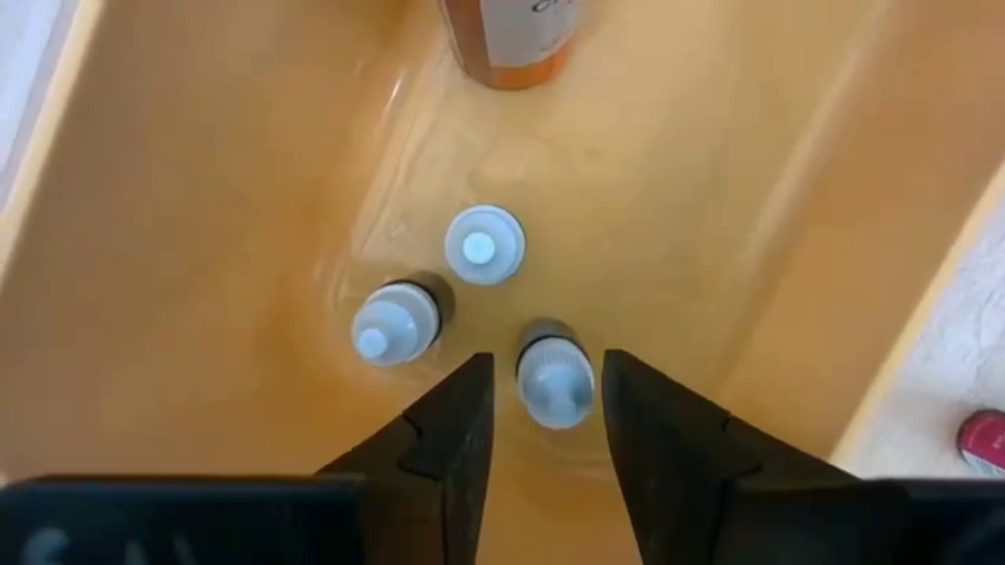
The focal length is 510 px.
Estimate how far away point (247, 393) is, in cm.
11.5
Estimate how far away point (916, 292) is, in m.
0.096
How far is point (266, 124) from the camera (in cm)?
10.2
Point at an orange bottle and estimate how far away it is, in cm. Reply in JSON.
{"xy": [511, 38], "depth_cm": 10.2}
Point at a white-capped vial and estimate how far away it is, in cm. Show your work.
Position in the image: (553, 377)
Opposite edges: (517, 375), (592, 375)
Span in pixels = 592 - 517 = 75 px
True span ≈ 1.6 cm
Distance = focal length × true span / span in pixels = 510 × 1.6 / 75 = 10.9 cm
